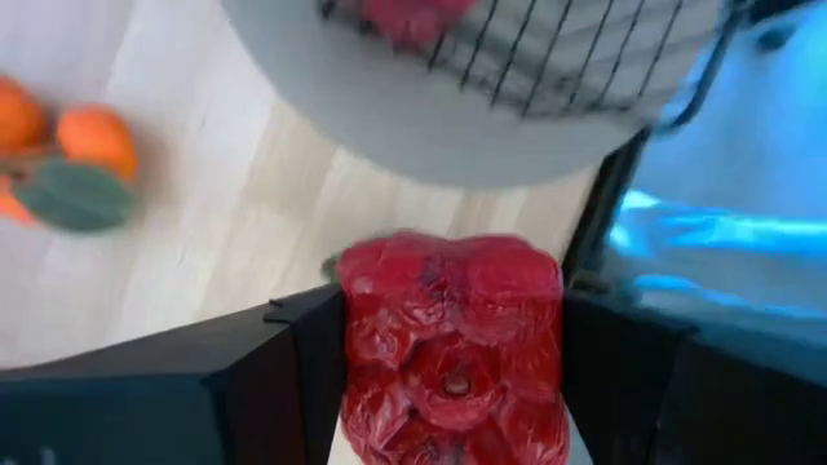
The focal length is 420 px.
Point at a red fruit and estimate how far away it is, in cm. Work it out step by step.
Pixel: (449, 370)
Opposite edges: (409, 360), (496, 403)
Size in the image = sqrt((496 - 409)**2 + (403 - 360)**2) = 97 px
Actual size ~ 2.3 cm
Distance from the camera = focal length * actual size / size in the image = 420 * 2.3 / 97 = 10.0 cm
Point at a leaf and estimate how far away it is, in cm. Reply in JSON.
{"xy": [73, 194], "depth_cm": 21.5}
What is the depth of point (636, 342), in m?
0.078
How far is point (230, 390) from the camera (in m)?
0.045
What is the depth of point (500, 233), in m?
0.322
